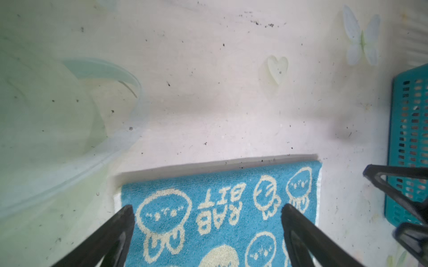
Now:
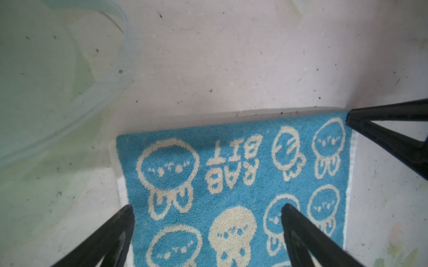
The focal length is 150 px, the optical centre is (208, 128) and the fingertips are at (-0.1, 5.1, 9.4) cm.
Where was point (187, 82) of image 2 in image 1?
[186, 137]
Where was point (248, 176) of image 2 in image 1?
[233, 217]
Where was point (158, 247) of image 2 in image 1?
out of view
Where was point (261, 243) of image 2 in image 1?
out of view
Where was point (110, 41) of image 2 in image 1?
[125, 103]
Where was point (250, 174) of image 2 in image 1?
[234, 215]
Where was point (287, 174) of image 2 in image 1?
[266, 214]
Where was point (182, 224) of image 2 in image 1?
[172, 265]
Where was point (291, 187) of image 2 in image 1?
[269, 225]
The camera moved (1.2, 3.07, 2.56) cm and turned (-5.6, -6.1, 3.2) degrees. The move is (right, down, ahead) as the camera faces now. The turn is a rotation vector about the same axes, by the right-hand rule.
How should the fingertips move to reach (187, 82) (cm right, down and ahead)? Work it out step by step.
Match in image 1: (186, 137)
Lens distortion: small, but non-square pixels can throw off triangulation
Estimated depth ≈ 12.8 cm
Right of the camera ≈ -1.8 cm
Down from the camera ≈ -3.6 cm
Offset = (right, down, depth) - fingertips = (-1.8, -3.6, 12.8) - (-0.1, 5.1, 9.4) = (-1.7, -8.7, 3.4) cm
Between the fingers? no
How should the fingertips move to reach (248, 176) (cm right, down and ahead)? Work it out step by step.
Match in image 1: (233, 217)
Lens distortion: small, but non-square pixels can throw off triangulation
Estimated depth ≈ 14.9 cm
Right of the camera ≈ 3.9 cm
Down from the camera ≈ 4.4 cm
Offset = (right, down, depth) - fingertips = (3.9, 4.4, 14.9) - (-0.1, 5.1, 9.4) = (4.0, -0.7, 5.5) cm
Between the fingers? no
